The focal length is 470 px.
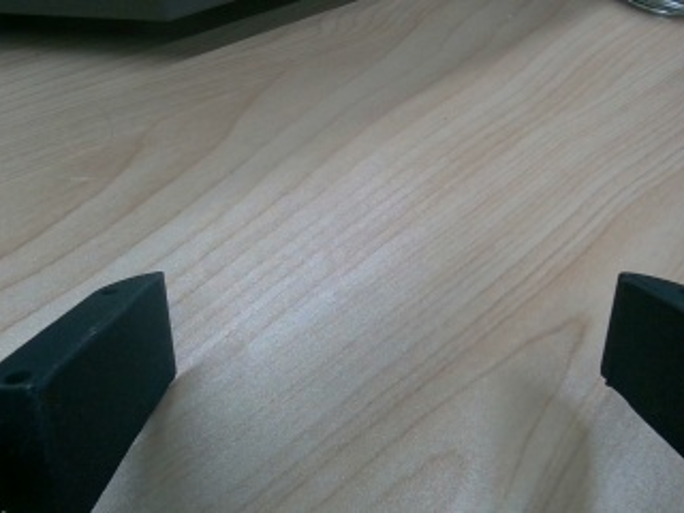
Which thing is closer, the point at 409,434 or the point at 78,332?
the point at 78,332

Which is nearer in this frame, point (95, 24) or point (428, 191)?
point (428, 191)

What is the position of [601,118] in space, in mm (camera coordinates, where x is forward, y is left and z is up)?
(165, -93, 50)

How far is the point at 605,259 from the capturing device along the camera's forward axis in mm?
120

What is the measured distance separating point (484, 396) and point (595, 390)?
0.024 m

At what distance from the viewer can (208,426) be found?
0.281 ft

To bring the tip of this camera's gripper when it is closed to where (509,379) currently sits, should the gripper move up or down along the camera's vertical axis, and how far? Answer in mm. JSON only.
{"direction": "down", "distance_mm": 18}

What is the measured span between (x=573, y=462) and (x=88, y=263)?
4.33 inches

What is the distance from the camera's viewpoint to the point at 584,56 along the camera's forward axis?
0.196 m

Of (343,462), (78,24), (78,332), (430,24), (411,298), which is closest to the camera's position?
(78,332)

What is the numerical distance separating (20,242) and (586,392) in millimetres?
131

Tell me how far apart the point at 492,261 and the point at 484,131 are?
5.7 cm

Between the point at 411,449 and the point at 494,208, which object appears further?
the point at 494,208

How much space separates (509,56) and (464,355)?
0.471ft

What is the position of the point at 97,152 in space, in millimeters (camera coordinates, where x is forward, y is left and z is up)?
(131, 69, 29)

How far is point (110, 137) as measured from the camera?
135mm

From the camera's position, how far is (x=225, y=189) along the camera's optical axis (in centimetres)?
12.6

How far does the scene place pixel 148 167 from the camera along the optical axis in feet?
0.422

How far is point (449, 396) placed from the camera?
0.093 meters

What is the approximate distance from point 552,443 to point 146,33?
0.615 ft

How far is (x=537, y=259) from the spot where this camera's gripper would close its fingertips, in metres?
0.040

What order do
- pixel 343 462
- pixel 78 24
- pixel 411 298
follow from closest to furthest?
1. pixel 343 462
2. pixel 411 298
3. pixel 78 24

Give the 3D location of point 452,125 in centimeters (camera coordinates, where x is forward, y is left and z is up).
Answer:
(15.4, -3.7, 4.4)

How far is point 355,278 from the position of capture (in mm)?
110

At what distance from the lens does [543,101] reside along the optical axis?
16.9cm

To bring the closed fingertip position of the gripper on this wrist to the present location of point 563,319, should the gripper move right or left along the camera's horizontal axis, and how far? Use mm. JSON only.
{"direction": "right", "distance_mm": 41}

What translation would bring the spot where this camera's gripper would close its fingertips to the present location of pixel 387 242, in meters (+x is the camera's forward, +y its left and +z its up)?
(0.005, -0.001, 0.011)
